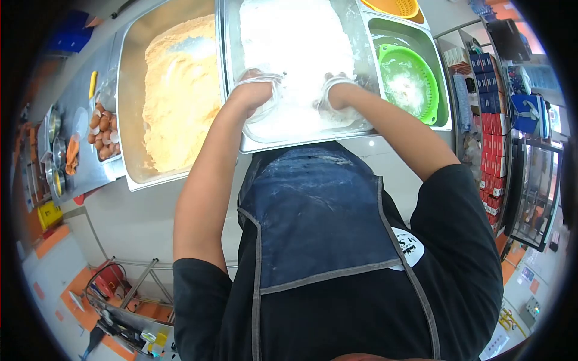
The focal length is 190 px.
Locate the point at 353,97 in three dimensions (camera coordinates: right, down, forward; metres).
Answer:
(0.121, -0.171, 0.326)

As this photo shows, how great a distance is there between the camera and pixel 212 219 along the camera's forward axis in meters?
0.263

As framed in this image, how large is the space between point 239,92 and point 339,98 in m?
0.210

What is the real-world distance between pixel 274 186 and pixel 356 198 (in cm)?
14.8

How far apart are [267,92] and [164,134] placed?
37.5 centimetres

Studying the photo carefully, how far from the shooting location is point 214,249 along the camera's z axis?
255mm

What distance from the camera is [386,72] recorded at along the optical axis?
14.68 inches

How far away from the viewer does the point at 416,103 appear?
39.8cm

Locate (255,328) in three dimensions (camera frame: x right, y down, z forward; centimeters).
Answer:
(-4.0, 15.4, 14.7)

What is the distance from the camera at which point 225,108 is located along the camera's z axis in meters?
0.261

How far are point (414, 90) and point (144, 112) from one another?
31.12 inches

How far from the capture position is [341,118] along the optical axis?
472 millimetres

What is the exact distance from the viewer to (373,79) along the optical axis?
0.337 m

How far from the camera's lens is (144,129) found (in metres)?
0.394

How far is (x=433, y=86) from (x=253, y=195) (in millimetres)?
573

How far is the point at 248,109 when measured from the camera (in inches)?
10.90

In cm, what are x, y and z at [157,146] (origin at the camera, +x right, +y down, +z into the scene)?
(-40.8, -11.2, 43.5)
